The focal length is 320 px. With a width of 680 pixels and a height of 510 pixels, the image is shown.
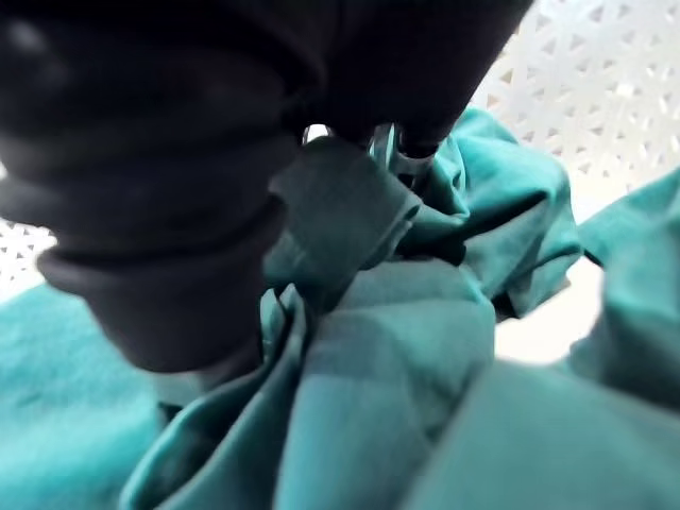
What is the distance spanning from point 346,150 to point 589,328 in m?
0.15

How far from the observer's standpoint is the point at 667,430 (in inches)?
3.01

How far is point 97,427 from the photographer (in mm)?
93

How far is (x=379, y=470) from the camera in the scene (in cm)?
6.6

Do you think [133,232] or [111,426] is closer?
[133,232]

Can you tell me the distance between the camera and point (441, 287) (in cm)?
11.3

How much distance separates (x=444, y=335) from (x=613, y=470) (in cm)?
4.5

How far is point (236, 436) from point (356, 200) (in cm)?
6.1

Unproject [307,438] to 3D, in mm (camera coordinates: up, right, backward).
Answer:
(-35, -5, -66)

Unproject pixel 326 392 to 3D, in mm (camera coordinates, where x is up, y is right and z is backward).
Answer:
(-28, -1, -72)

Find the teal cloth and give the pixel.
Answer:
[425,352]

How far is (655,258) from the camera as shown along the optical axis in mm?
122

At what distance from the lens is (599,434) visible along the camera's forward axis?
0.07 metres

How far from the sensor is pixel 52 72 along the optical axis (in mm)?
31

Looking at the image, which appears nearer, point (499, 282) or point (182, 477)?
point (182, 477)

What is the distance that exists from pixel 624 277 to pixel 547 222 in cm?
4.2

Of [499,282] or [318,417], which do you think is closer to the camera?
[318,417]

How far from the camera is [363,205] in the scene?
0.280ft
